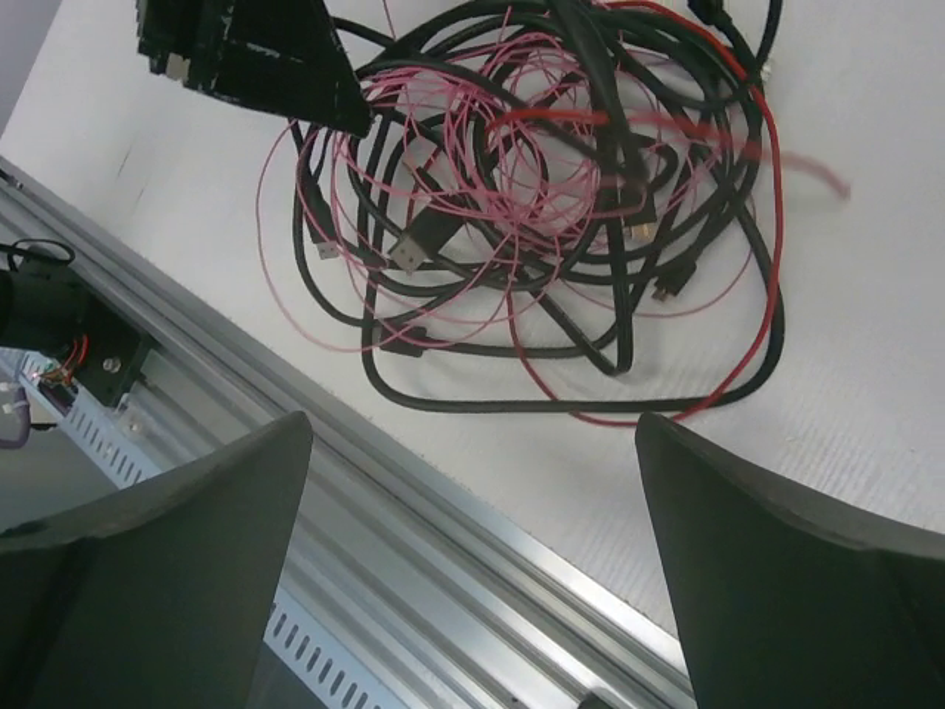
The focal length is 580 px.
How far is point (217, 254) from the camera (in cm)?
44.9
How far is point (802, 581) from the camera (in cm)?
7.4
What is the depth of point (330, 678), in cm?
35.9
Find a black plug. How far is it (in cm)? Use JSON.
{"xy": [671, 284], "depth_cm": 30.7}
